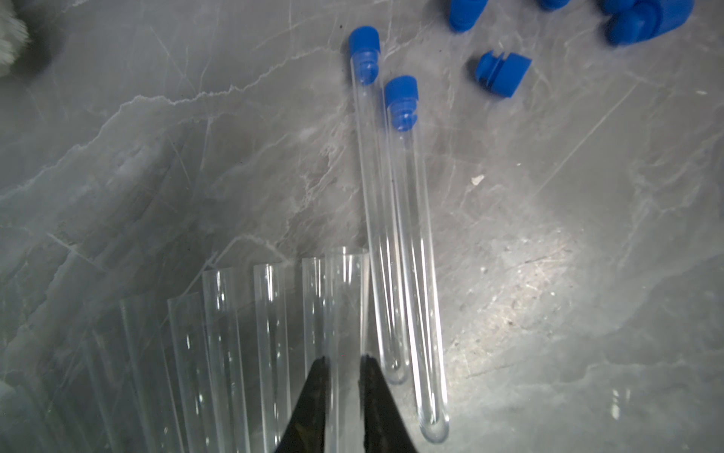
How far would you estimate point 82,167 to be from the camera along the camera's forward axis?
0.158 metres

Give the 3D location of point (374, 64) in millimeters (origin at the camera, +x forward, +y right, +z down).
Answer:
(124, 10, -74)

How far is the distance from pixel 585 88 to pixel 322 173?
0.131m

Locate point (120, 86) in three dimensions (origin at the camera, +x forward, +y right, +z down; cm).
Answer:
(15.6, -14.4, -8.1)

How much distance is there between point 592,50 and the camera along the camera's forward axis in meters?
0.118

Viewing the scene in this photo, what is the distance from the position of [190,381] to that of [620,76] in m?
0.263

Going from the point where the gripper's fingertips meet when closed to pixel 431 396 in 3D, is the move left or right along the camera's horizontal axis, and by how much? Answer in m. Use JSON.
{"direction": "right", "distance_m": 0.038}

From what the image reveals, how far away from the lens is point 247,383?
139mm

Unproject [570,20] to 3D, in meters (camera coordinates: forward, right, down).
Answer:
(0.120, 0.103, -0.092)

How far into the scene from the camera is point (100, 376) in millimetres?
152

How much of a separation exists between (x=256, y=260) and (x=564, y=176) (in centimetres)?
16.0

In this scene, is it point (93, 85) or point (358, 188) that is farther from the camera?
point (93, 85)

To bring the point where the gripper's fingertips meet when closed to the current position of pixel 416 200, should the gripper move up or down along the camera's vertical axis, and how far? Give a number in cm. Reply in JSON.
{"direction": "up", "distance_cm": 6.3}

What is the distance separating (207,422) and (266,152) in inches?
5.72

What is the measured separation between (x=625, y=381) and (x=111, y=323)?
0.890 feet

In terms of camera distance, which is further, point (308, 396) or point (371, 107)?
point (371, 107)

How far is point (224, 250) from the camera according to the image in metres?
0.143

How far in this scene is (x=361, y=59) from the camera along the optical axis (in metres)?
0.124

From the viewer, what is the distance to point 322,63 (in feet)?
0.451

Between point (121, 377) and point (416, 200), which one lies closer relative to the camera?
point (416, 200)

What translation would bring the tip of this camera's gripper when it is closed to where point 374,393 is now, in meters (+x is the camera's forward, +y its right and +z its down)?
(-0.020, 0.006, -0.004)

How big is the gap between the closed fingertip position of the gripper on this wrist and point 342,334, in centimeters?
3.7

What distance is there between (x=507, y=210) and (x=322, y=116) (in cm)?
10.5

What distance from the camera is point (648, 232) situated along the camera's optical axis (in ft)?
0.372

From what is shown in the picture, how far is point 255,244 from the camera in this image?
14.0 cm

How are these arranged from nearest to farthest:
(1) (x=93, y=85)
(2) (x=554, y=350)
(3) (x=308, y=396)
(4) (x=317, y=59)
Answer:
(3) (x=308, y=396) < (2) (x=554, y=350) < (4) (x=317, y=59) < (1) (x=93, y=85)

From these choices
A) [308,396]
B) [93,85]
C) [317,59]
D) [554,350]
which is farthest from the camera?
[93,85]
